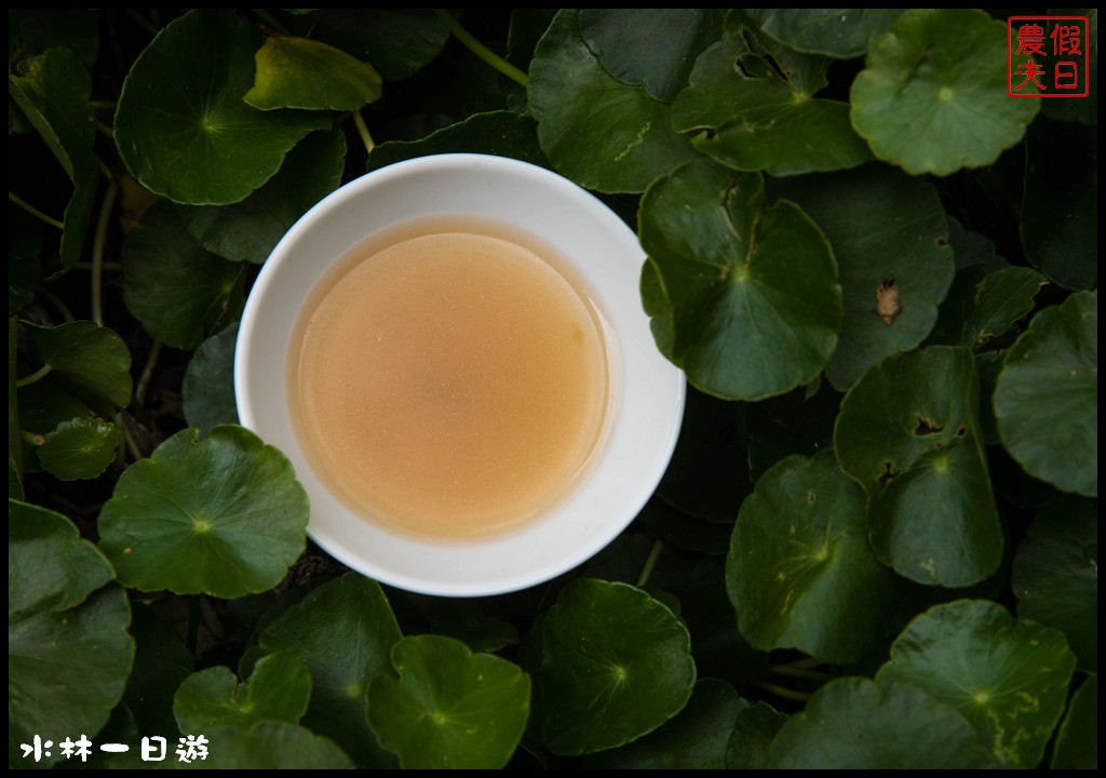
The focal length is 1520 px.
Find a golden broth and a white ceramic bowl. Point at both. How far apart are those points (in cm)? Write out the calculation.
Golden broth: pixel (448, 380), depth ≈ 36.4 cm
White ceramic bowl: pixel (626, 363), depth ≈ 35.9 cm
Difference in the image plane ≈ 4.3 cm
Depth difference = 36.4 - 35.9 = 0.5 cm
Straight-line distance = sqrt(difference in the image plane^2 + depth difference^2) = sqrt(4.3^2 + 0.5^2) = 4.3 cm
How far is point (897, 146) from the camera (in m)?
0.315
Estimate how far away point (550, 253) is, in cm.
36.4
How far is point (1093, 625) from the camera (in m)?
0.336
